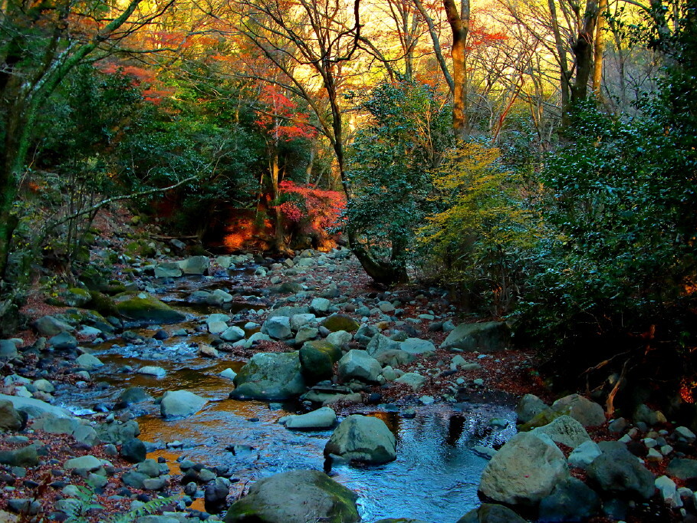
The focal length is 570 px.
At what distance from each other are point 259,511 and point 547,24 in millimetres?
13204

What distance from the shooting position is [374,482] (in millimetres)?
5249

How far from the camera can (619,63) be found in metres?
16.0

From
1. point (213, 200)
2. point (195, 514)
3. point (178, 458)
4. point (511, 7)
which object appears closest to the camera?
point (195, 514)

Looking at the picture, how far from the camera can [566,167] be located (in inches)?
233

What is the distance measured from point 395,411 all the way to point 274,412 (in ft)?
4.81

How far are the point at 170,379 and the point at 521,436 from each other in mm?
5046

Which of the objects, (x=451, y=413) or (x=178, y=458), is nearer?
(x=178, y=458)

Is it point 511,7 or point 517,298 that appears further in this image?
point 511,7

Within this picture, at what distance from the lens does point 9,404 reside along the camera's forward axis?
5.26 m

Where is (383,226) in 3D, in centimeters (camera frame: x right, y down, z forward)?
(73, -74, 1220)

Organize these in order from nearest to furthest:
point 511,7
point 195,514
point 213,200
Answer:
point 195,514 < point 511,7 < point 213,200

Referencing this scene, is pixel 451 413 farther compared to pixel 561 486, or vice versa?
pixel 451 413

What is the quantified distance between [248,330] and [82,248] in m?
5.73

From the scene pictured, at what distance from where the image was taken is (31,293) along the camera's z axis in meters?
10.2

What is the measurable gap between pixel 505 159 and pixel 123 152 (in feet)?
29.7

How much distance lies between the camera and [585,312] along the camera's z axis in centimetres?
631

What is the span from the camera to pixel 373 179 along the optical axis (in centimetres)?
1227

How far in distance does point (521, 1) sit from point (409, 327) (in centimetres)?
1155

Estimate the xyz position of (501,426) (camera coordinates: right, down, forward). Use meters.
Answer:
(1.70, 1.83, 6.38)

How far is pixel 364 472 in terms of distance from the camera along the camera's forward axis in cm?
545

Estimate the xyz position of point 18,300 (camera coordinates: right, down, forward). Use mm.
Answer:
(-5023, 589, 8669)

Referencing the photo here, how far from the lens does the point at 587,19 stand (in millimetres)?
10835
